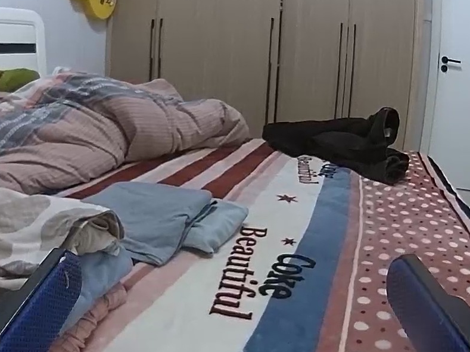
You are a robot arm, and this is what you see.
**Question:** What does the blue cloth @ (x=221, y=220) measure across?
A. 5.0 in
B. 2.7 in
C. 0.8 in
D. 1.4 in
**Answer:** B. 2.7 in

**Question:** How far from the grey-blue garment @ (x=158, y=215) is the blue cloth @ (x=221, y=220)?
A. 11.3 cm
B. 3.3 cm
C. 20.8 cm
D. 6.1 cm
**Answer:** A. 11.3 cm

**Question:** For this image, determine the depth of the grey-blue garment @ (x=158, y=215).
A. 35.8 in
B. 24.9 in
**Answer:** B. 24.9 in

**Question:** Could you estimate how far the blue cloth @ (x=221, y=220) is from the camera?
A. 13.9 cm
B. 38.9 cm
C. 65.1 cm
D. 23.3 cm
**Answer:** C. 65.1 cm

